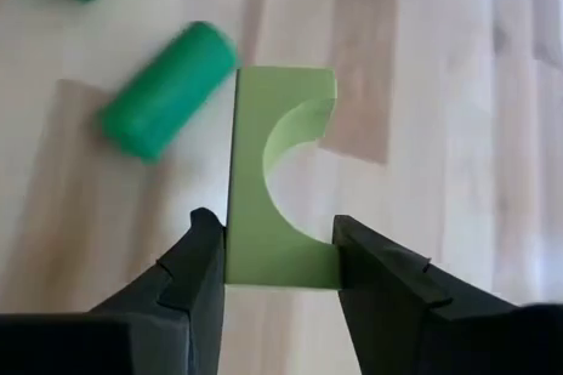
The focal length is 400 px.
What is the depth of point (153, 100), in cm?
15.4
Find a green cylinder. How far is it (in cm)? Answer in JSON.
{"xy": [166, 92], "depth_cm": 15.7}
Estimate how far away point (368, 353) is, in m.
0.081
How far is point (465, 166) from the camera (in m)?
0.251
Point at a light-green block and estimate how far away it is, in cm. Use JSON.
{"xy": [284, 98], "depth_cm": 11.2}
